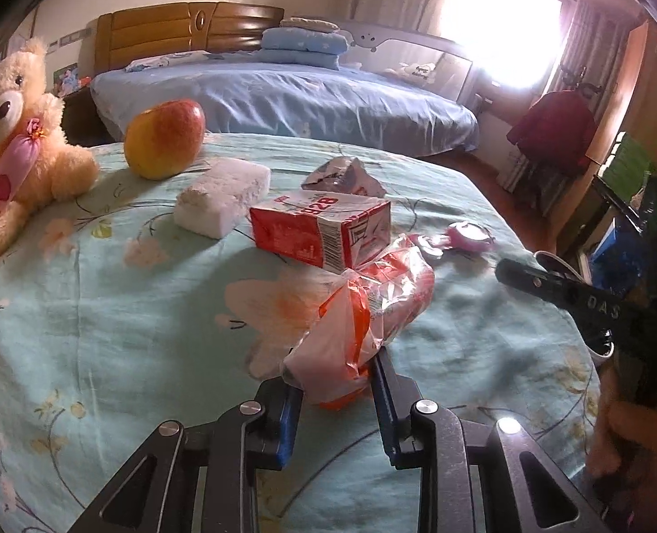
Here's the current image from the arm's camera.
I need to know which is nearer the camera, the point at (435, 245) or the bed at pixel (110, 337). the bed at pixel (110, 337)
Would you say the point at (456, 142) sits under 0.7 m away from the camera? no
Guess how far the point at (302, 158) is from the lens. (in m) 0.307 m
Which has the lower depth value, the point at (173, 407) or the point at (238, 186)? the point at (173, 407)
How far does the point at (144, 131) lie from the point of view of this shot? (in m) 0.193 m
the camera and the point at (228, 323) less than 0.2 m apart? yes
How far does the bed at pixel (110, 337) sit from the point at (228, 323)? (in m) 0.076 m
need distance the point at (238, 186) to the point at (173, 407)
(in m) 0.159 m
